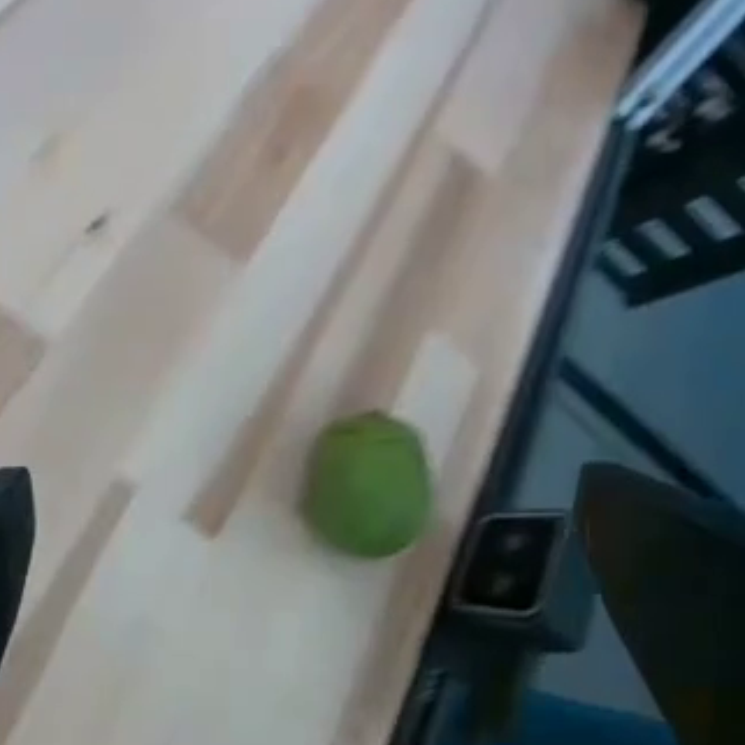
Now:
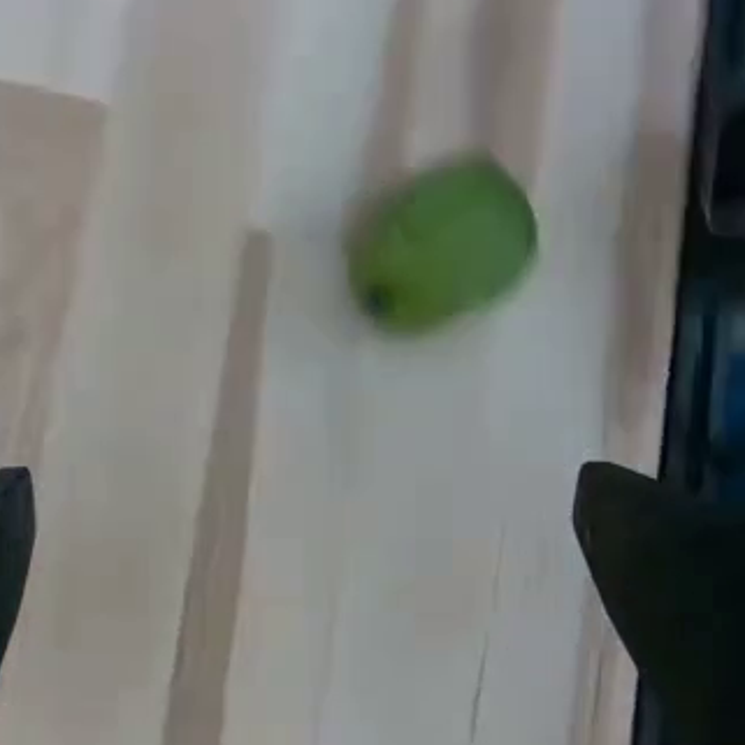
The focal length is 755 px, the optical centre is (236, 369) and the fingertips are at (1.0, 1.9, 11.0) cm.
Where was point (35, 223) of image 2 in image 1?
out of view
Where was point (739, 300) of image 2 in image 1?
[462, 670]
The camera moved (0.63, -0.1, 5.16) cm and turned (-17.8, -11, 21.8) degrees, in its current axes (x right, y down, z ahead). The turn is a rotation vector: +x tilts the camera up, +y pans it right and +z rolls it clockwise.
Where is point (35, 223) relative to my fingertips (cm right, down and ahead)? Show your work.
In image 1: out of view, so can't triangulate
Depth by eye ~ 20.3 cm
Right of the camera = (x - centre x) * depth / focal length = (35 - 236) * 20.3 / 755 = -5.4 cm
Down from the camera = (y - centre y) * depth / focal length = (223 - 369) * 20.3 / 755 = -3.9 cm
From the fingertips = (right, down, depth) - fingertips = (-5.4, -3.9, 20.3) - (1.0, 1.9, 11.0) = (-6.4, -5.8, 9.3) cm
Would the fingertips close on that exact spot? no
